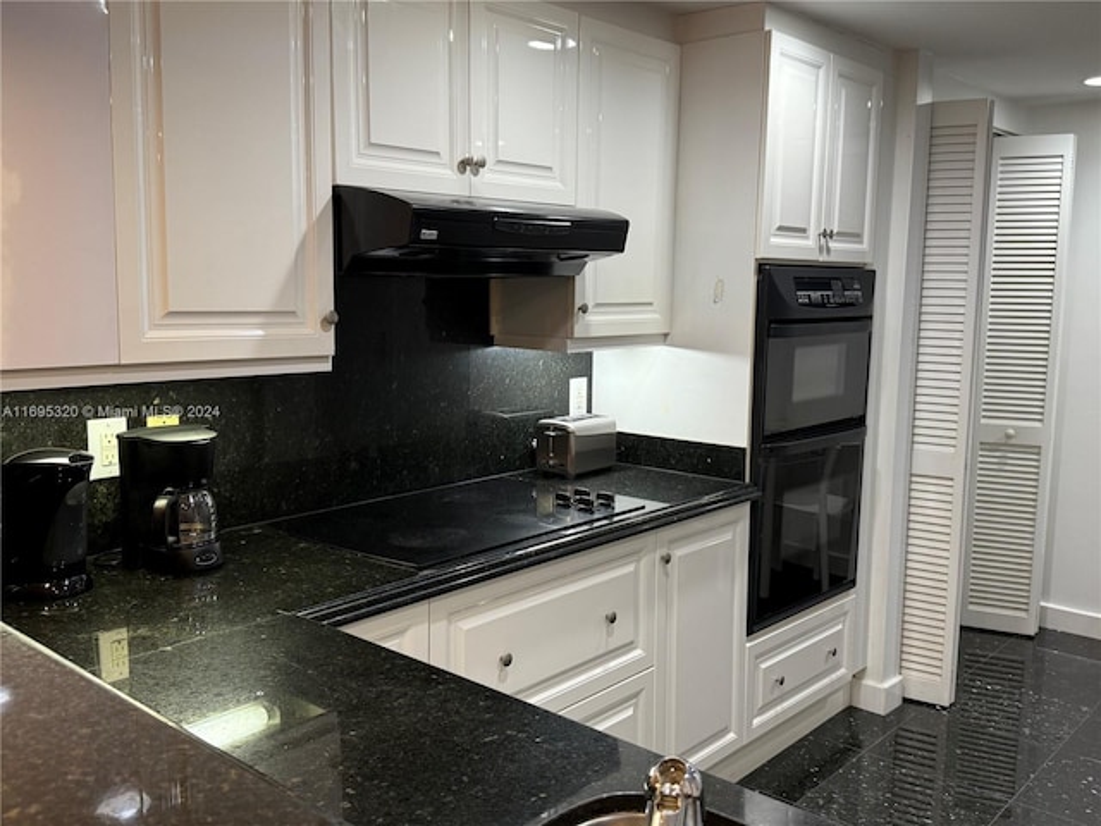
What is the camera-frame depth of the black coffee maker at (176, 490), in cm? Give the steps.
Edges: (169, 425), (169, 572)
True size across the view ~ 30.7 cm
Apparent size = 572 - 425 = 147 px
Focal length ~ 980 px
Depth = focal length * true size / apparent size = 980 * 30.7 / 147 = 204.7 cm
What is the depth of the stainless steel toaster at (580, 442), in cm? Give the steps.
Edges: (533, 446), (616, 446)
True size across the view ~ 26.7 cm
Apparent size = 616 - 533 = 83 px
Depth = focal length * true size / apparent size = 980 * 26.7 / 83 = 315.3 cm
